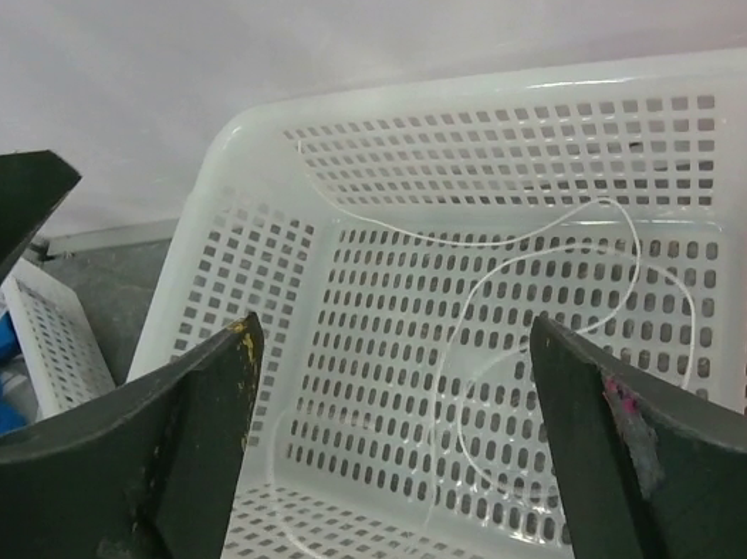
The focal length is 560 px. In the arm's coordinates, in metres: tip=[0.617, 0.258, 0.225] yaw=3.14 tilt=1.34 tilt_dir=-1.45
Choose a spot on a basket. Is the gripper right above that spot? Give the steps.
Basket: pixel (726, 151)
Going straight down, the gripper lands at: (561, 426)
Gap right in the image ≈ 0.105 m
Gap up in the image ≈ 0.108 m
Image right, in the arm's axes = (cos(yaw), sin(yaw)) = (cos(3.14), sin(3.14)) = (-1.000, 0.002)
Image up, in the arm's axes = (-sin(yaw), cos(yaw)) = (-0.002, -1.000)
Move = gap right · image right + gap up · image up = 0.105 · (-1.000, 0.002) + 0.108 · (-0.002, -1.000) = (-0.105, -0.108) m
Goal = tip + move = (0.617, 0.258) + (-0.105, -0.108) = (0.512, 0.150) m
Distance to move = √((-0.105)² + (-0.108)²) = 0.151 m
Lined up (within 0.02 m)? 0.151 ≥ 0.02, so no
